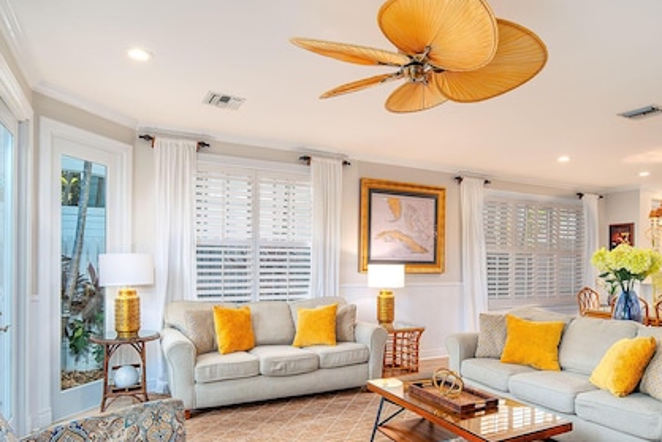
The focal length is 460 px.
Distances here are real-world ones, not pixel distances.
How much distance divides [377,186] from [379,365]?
2300 mm

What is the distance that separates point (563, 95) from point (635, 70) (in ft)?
1.81

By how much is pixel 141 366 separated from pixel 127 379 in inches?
5.9

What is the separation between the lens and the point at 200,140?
4.92 meters

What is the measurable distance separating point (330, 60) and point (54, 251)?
2607mm

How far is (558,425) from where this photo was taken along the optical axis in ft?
7.74

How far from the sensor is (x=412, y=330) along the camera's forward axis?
16.6 ft

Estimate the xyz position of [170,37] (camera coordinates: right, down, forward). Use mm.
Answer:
(-958, -1088, 2947)

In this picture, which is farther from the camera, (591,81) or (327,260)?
(327,260)

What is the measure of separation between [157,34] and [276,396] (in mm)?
2936

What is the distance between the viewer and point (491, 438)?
2.18m

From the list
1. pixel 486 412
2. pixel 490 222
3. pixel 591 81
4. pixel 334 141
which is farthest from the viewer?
pixel 490 222

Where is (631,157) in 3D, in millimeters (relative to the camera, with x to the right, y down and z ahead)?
(3590, -741, 5502)

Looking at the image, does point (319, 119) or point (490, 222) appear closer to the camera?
point (319, 119)

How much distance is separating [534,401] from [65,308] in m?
3.80

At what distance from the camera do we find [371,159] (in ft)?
19.2

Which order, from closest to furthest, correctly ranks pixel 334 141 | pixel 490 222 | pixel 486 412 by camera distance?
pixel 486 412, pixel 334 141, pixel 490 222

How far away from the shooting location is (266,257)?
17.2 ft

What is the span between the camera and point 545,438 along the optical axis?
2.27m

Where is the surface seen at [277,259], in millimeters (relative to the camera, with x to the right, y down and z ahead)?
(-595, 450, 5298)

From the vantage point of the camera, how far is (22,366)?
10.7 ft

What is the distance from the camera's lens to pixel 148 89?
12.5 feet

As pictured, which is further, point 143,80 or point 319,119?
point 319,119
